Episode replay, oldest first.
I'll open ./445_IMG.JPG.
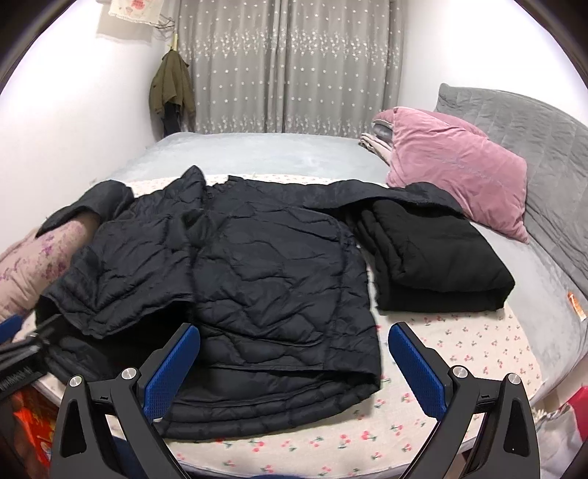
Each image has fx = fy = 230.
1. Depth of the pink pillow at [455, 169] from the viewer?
0.629 m
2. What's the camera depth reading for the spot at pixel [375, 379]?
0.206 m
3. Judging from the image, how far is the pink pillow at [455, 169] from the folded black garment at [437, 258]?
0.580 m
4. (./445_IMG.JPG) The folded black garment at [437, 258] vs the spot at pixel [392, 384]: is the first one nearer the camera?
No
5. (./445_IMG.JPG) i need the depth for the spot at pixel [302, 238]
0.370 m
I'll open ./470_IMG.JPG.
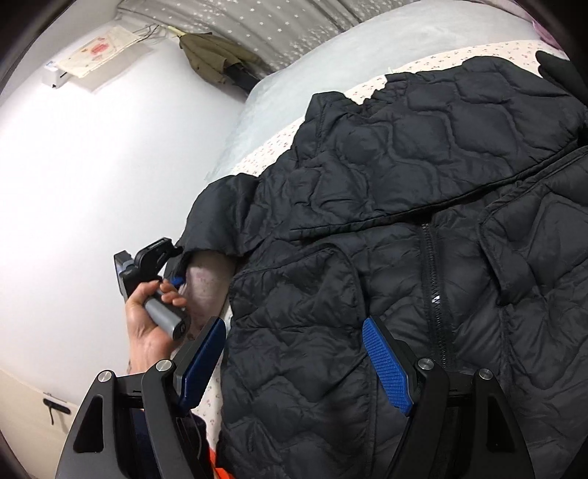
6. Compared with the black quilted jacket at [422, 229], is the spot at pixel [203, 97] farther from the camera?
Yes
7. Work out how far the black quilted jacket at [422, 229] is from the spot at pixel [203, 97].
2.162 m
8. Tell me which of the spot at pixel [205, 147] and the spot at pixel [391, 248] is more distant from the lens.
The spot at pixel [205, 147]
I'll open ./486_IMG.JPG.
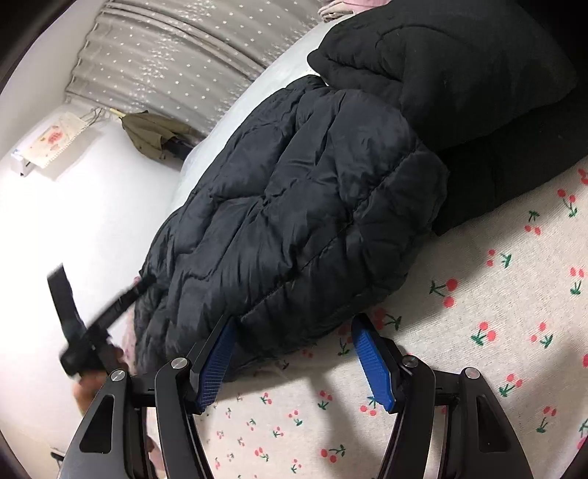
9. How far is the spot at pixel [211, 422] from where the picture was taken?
0.314 m
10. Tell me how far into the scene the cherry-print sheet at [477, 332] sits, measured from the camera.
0.120 m
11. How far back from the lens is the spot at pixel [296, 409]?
0.210 m
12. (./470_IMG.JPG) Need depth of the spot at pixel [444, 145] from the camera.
0.169 m
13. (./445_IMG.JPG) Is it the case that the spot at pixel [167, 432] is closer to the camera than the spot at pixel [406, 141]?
Yes
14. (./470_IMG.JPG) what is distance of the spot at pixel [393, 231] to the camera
0.199 m
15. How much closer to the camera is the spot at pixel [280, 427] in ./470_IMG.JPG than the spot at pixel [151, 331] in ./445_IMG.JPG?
0.042 m
